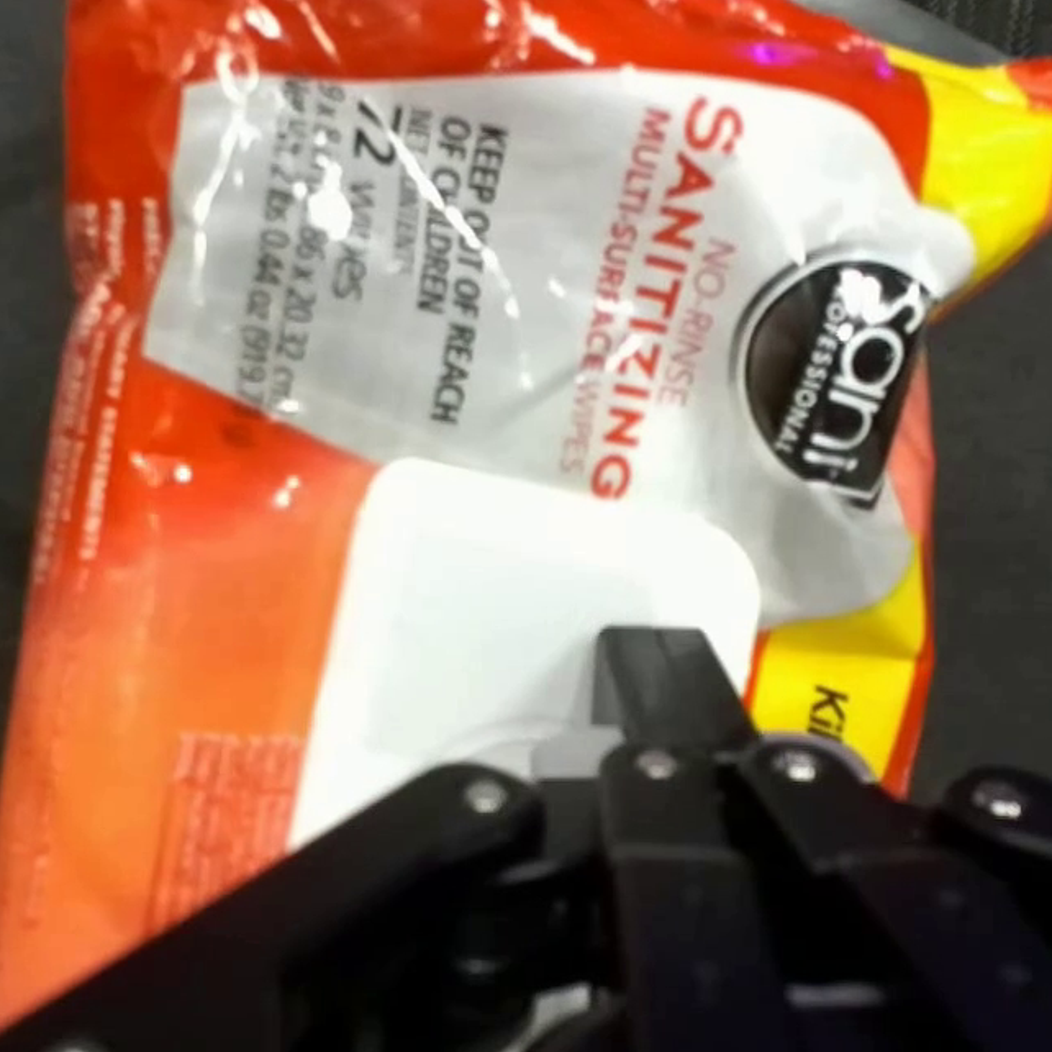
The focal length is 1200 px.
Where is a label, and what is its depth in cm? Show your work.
Position in the image: (503, 279)
Opposite edges: (174, 225), (905, 383)
Apparent size = sqrt((905 - 174)**2 + (383 - 225)**2) = 748 px
Actual size ~ 9.6 cm
Depth = focal length * actual size / apparent size = 1200 * 9.6 / 748 = 15.4 cm
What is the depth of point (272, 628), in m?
0.158
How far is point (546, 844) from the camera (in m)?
0.121
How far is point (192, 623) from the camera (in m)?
0.158
